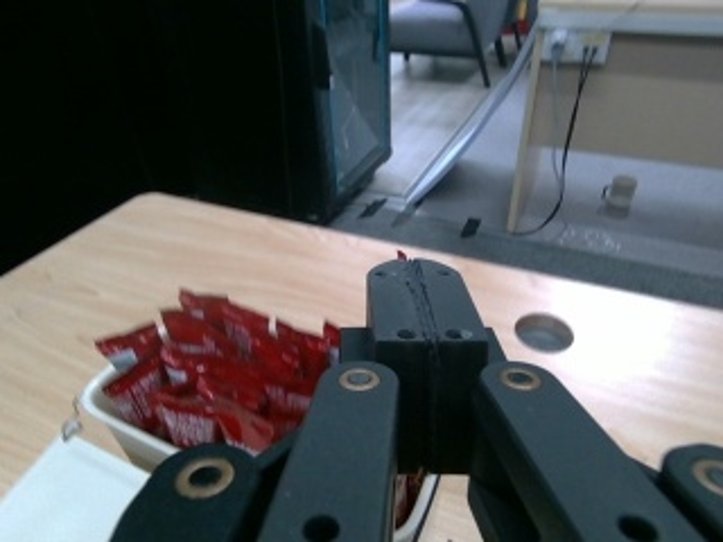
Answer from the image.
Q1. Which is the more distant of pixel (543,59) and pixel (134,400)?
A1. Pixel (543,59).

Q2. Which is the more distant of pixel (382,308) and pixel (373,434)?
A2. Pixel (382,308).

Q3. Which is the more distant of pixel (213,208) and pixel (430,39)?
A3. Pixel (430,39).

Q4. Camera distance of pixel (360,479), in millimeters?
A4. Approximately 53 mm.

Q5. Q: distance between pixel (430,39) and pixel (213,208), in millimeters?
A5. Approximately 2726 mm.

